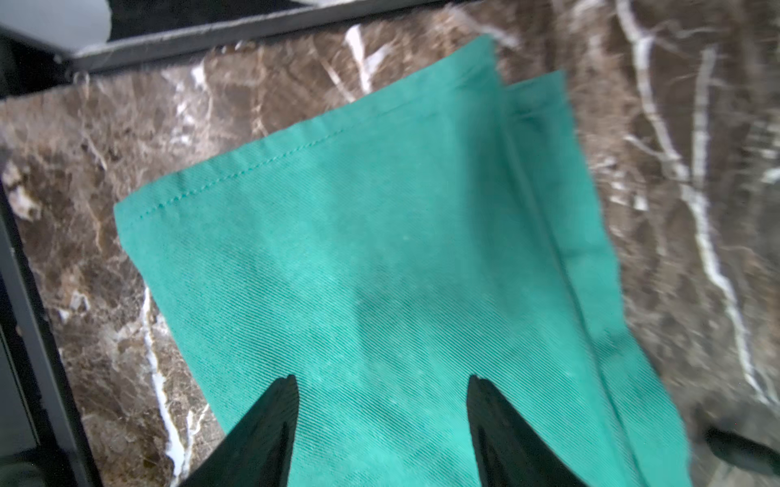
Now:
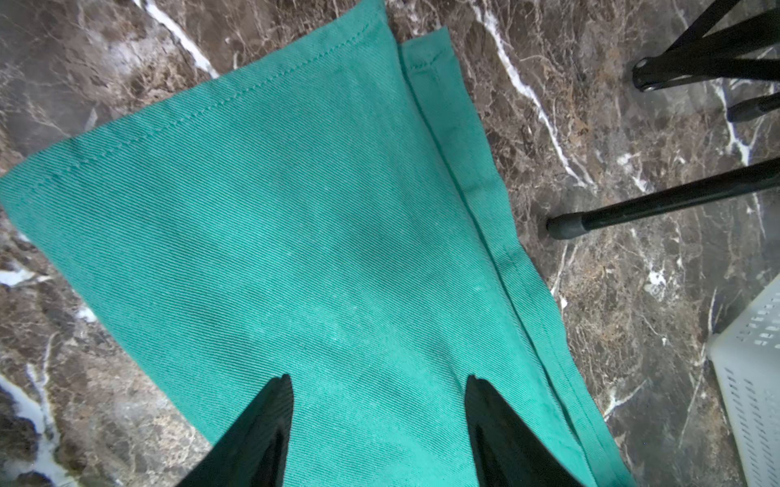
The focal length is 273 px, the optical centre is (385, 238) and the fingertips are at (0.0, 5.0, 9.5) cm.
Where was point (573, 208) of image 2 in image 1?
[745, 425]
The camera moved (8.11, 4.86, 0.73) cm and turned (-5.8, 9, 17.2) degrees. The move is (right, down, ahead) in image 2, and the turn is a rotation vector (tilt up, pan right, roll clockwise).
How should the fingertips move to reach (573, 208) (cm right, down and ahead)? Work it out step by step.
In image 1: (745, 425)
Lens distortion: small
Corrected for the turn = (745, 425) rotated by (5.8, -9, -17.2) degrees = (663, 277)
Parallax in x = 663 − 573 = 90 px
Pixels from centre = 663 − 385 = 278 px
Depth = (focal length × move right − pixels from centre × move ahead) ÷ parallax = (273 × 8.11 − 278 × 0.73) ÷ 90 = (2214.03 − 202.94) ÷ 90 = 2011.09 ÷ 90 = 22.3 cm
Right of the camera ≈ 15.4 cm
Down from the camera ≈ -2.3 cm
Offset = (right, down, depth) − fingertips = (15.4, -2.3, 22.3) − (0.0, 5.0, 9.5) = (15.4, -7.3, 12.8) cm
Between the fingers? no
